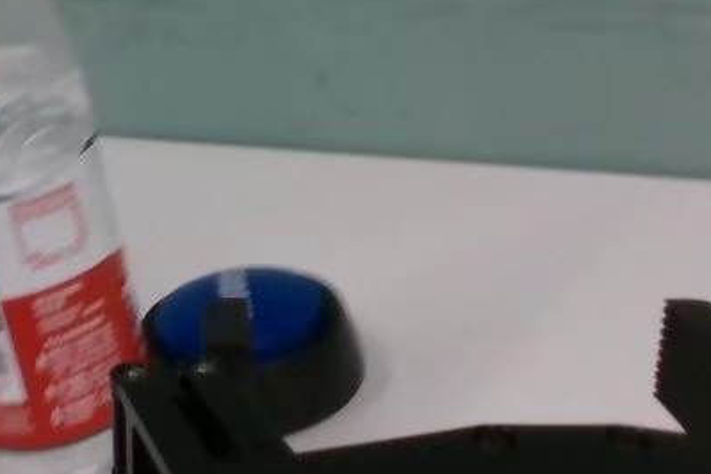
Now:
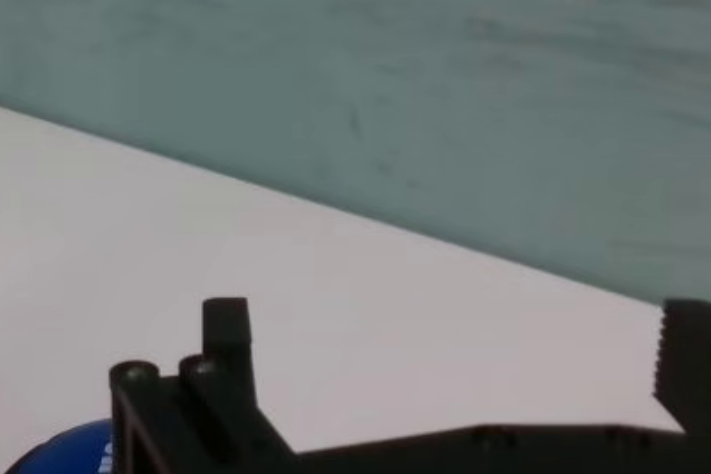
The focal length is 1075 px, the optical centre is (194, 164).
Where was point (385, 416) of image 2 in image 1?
[402, 266]
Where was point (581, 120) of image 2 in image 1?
[502, 40]
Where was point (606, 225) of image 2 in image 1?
[534, 118]
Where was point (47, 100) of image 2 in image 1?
hidden
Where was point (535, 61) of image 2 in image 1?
[461, 3]
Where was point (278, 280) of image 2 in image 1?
[292, 206]
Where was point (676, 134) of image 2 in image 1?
[572, 35]
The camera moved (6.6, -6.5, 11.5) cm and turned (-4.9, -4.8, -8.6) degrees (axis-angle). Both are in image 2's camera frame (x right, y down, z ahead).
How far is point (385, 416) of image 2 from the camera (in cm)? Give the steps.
Same point in image 1: (402, 266)
Lens distortion: small
Corrected for the turn = (402, 266) rotated by (4.9, 4.8, 8.6) degrees = (484, 212)
Shift in y = 212 - 416 = -204 px
Pixels from centre = 212 - 164 = 48 px
Depth = (focal length × move down - pixels from centre × move ahead) / shift = (1075 × (-6.5) - 48 × 11.5) / (-204) = (-6987.5 - 552) / (-204) = -7539.5 / (-204) = 37.0 cm
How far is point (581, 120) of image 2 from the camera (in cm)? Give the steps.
Same point in image 1: (502, 40)
Lens distortion: small
Corrected for the turn = (502, 40) rotated by (4.9, 4.8, 8.6) degrees = (629, -2)
Shift in y = -2 - 120 = -122 px
Pixels from centre = -2 - 164 = -166 px
Depth = (focal length × move down - pixels from centre × move ahead) / shift = (1075 × (-6.5) - (-166) × 11.5) / (-122) = (-6987.5 - (-1909)) / (-122) = -5078.5 / (-122) = 41.6 cm
